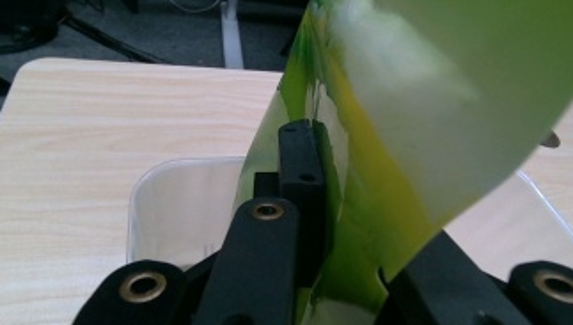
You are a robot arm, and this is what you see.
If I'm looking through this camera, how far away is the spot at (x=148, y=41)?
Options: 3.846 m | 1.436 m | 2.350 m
1.436 m
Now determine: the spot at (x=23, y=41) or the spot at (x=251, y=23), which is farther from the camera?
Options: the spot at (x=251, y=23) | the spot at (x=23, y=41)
the spot at (x=251, y=23)
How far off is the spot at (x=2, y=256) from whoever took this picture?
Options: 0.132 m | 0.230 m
0.230 m
